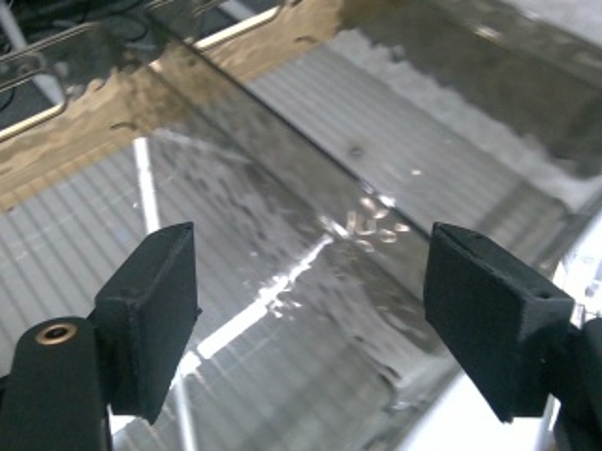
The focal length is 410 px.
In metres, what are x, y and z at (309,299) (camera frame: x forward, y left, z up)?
(0.228, -0.004, -0.041)

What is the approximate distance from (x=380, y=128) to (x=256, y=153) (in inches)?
4.59

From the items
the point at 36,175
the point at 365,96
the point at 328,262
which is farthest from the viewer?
the point at 365,96

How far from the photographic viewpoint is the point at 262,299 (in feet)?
0.738

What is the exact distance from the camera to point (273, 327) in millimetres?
217

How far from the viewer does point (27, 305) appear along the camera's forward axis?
0.210 meters

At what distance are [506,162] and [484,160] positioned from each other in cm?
1.5

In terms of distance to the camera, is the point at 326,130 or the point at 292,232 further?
the point at 326,130

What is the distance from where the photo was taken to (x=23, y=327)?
0.667ft

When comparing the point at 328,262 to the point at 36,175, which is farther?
the point at 36,175

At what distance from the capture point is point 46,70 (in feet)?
0.738

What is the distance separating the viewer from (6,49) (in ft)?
4.123

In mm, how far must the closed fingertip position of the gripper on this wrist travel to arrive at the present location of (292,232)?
89

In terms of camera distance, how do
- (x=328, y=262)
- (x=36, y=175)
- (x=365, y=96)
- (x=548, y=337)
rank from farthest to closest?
(x=365, y=96) > (x=36, y=175) > (x=328, y=262) > (x=548, y=337)

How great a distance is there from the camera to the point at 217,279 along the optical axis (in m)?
0.229

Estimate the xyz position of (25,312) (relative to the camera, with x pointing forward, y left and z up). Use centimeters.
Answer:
(20.8, 14.7, -4.7)

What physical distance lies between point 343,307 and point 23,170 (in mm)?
218

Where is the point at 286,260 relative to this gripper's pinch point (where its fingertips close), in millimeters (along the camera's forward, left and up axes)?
(118, 10, -12)

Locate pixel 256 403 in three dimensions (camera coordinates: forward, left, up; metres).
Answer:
(0.197, 0.022, -0.086)

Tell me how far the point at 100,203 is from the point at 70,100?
0.068m

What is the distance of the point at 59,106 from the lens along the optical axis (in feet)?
0.799

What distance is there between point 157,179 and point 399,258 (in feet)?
0.536

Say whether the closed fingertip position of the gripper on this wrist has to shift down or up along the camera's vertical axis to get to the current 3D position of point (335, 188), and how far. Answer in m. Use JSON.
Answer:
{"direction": "up", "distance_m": 0.025}

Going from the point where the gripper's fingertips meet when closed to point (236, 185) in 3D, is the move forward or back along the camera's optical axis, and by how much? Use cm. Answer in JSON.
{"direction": "forward", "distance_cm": 9.8}

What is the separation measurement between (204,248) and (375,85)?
0.196 meters

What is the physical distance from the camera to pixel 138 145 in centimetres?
27.5

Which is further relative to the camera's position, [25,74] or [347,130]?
[347,130]
